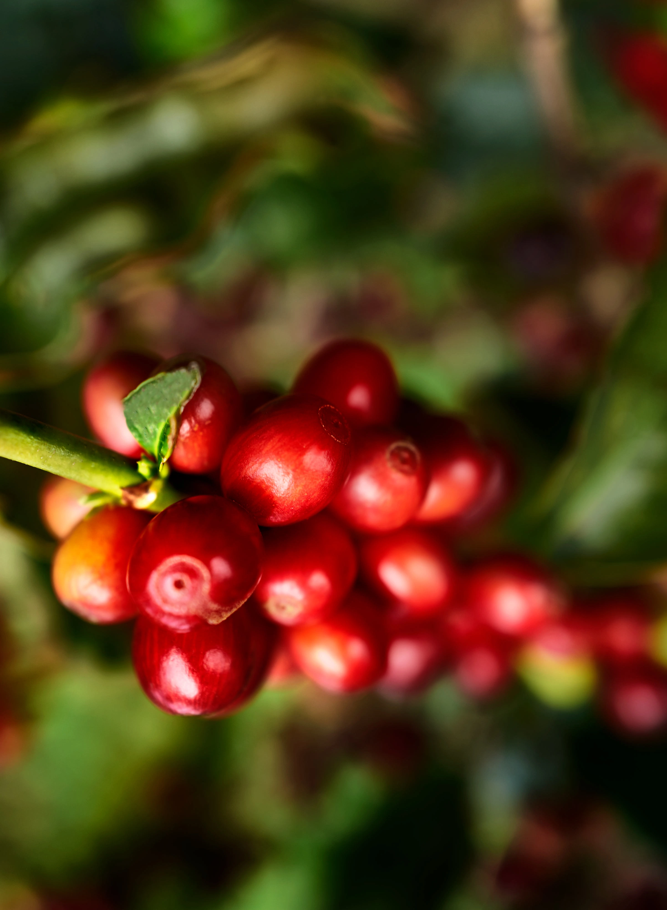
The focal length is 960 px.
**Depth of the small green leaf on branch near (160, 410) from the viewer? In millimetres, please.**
I'd estimate 100 millimetres.

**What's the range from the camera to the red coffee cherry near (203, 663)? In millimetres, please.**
Depth: 101 millimetres.

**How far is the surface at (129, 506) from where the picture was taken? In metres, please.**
I'd say 0.108 metres.

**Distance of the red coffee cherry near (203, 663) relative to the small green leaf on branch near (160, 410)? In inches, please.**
Approximately 1.1 inches.

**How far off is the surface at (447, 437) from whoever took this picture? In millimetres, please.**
The camera is 123 millimetres from the surface at (447, 437).

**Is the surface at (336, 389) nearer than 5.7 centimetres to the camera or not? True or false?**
False.

